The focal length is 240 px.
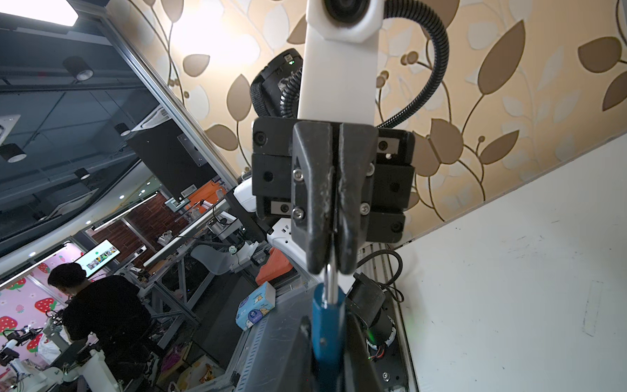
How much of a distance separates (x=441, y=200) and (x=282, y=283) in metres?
0.66

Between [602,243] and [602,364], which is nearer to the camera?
[602,364]

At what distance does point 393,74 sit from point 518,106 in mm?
330

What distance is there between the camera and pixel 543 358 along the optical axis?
0.32m

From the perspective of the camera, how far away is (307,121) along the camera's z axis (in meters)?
0.14

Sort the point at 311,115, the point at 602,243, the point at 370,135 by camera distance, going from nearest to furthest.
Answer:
the point at 370,135, the point at 311,115, the point at 602,243

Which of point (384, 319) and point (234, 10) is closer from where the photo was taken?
point (384, 319)

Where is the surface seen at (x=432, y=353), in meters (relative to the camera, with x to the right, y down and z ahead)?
(0.219, 0.271, 0.421)

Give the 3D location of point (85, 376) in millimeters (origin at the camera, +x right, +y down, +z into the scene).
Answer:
(-617, 460, 689)

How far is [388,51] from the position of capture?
1.866 ft

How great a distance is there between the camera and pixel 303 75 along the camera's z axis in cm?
13.8

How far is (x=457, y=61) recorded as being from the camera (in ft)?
1.82

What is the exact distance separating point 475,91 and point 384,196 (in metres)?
0.61

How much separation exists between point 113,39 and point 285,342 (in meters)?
0.89

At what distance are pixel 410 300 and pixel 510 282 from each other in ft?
0.66

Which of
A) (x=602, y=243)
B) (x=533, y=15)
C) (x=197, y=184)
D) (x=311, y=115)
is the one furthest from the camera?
(x=197, y=184)

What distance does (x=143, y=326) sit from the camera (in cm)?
223.2

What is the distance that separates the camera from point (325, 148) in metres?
0.11

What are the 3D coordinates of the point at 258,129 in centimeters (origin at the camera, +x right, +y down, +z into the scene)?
(-3.1, -3.6, 13.8)

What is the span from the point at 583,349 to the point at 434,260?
287 millimetres

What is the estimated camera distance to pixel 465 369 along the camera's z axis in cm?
37.1

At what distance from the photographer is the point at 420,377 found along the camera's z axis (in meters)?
0.41
